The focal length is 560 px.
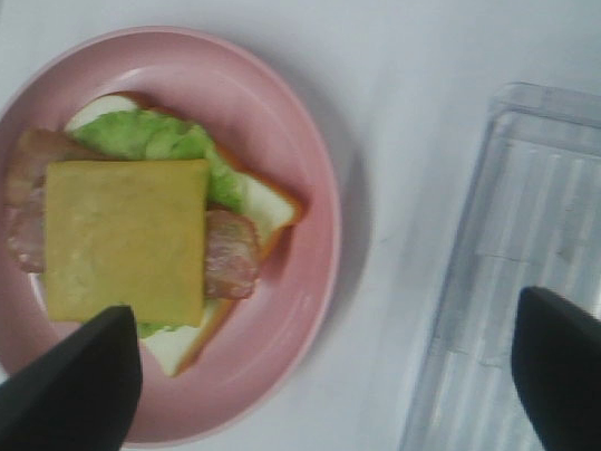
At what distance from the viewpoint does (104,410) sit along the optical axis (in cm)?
10.5

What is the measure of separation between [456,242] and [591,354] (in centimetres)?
18.8

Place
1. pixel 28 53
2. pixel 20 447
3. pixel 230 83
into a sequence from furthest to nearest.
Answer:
pixel 28 53 → pixel 230 83 → pixel 20 447

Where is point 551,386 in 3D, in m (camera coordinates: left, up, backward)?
(-0.046, -0.029, -0.104)

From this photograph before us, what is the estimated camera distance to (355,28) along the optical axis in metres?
0.282

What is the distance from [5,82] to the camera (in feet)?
1.076

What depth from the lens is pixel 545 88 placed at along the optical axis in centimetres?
22.4

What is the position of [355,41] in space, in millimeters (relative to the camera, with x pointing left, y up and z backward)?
(-28, 95, -282)

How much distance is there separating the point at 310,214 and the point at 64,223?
0.123m

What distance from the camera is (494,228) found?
0.889 feet

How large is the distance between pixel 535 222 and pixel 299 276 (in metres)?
0.119

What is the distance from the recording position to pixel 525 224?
0.878 feet

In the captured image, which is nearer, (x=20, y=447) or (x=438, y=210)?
(x=20, y=447)

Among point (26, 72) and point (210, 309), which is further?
point (26, 72)

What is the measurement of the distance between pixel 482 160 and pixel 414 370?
0.110 metres

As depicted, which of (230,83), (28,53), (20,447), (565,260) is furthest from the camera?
(28,53)

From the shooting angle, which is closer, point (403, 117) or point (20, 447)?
point (20, 447)

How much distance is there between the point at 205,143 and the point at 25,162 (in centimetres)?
10.1

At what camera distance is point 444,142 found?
0.275 m

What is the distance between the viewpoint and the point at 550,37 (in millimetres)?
261

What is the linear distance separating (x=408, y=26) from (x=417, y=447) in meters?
0.210

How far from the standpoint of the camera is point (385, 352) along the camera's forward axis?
0.287 metres

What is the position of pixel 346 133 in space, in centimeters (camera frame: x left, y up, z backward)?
(-2.4, 4.8, -28.5)
